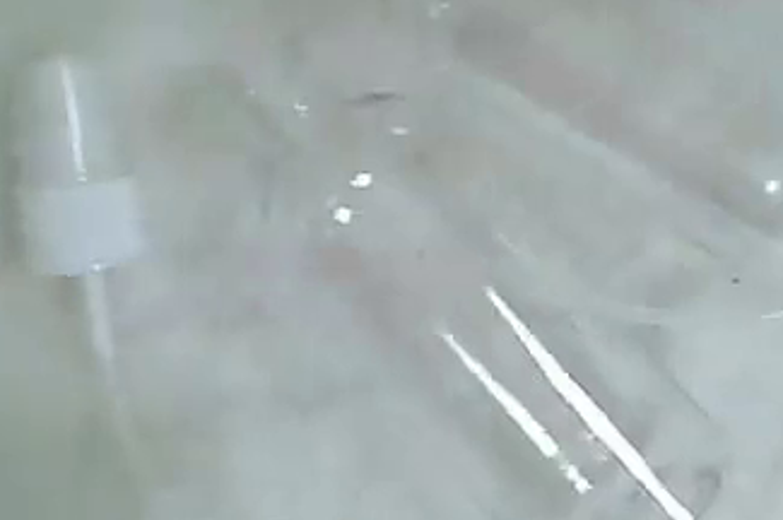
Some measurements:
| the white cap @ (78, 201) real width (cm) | 2.1 |
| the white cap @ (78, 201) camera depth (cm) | 21.1 |
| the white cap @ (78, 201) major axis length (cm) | 4.0 |
